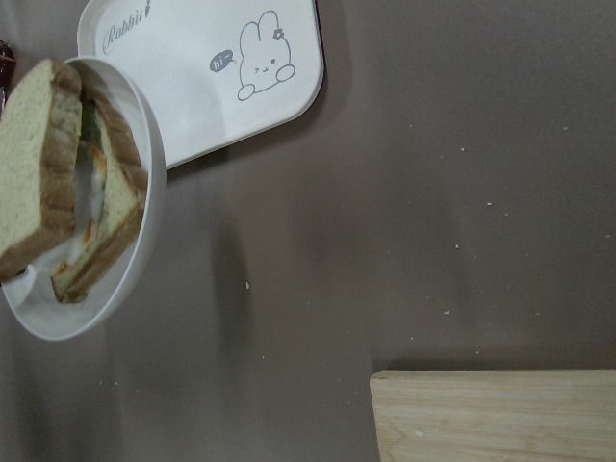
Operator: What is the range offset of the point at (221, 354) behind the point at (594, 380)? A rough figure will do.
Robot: Approximately 16 cm.
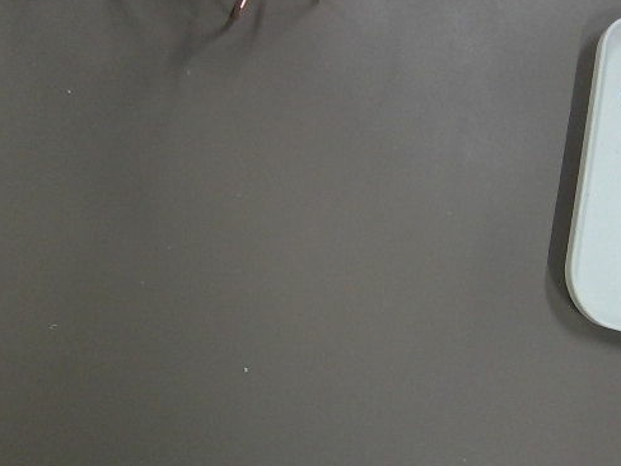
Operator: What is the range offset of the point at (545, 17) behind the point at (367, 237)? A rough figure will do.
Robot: Approximately 5 cm.
